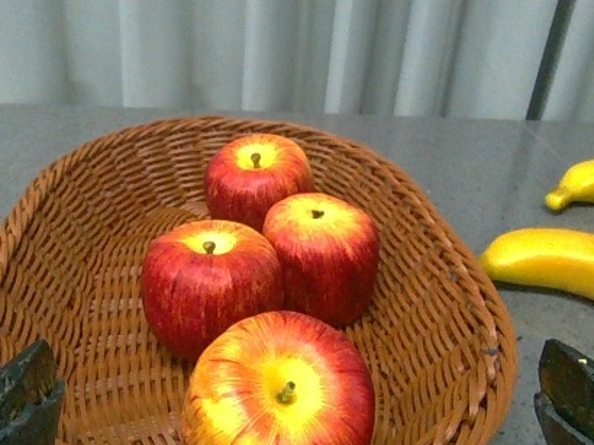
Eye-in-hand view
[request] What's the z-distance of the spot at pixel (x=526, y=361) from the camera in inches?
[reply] about 13.4 inches
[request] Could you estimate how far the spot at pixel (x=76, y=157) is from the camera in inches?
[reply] about 14.8 inches
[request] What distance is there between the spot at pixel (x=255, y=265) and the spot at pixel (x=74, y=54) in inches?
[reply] about 20.6 inches
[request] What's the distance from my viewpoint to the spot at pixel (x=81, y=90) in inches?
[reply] about 27.3 inches
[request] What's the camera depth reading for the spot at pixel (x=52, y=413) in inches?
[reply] about 3.6 inches
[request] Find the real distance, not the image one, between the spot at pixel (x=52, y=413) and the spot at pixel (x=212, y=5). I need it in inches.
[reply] about 24.7 inches
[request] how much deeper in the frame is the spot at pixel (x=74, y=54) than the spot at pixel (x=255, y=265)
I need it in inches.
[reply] about 15.9 inches
